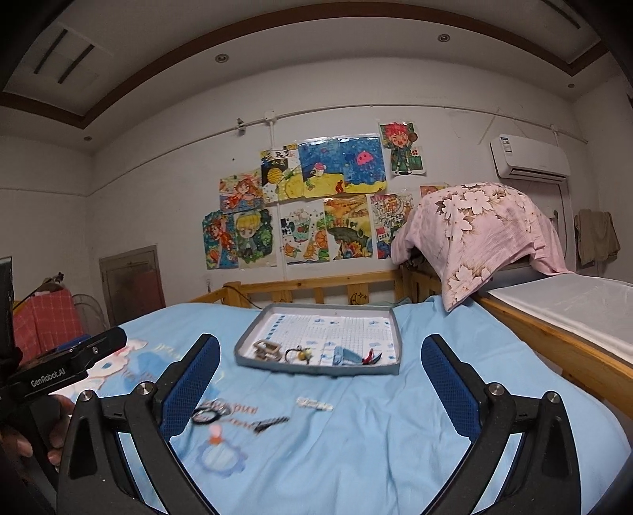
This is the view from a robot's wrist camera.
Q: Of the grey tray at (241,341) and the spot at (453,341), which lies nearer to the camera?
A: the spot at (453,341)
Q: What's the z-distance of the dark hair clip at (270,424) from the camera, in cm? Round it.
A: 31 centimetres
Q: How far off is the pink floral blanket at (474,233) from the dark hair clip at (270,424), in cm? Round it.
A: 66 centimetres
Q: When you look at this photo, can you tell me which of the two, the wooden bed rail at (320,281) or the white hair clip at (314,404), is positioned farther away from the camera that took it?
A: the wooden bed rail
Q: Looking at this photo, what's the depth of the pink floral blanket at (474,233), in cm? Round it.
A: 58 centimetres
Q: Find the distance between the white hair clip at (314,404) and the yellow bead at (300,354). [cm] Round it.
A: 16 centimetres
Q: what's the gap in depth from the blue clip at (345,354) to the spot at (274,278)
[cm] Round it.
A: 102 centimetres
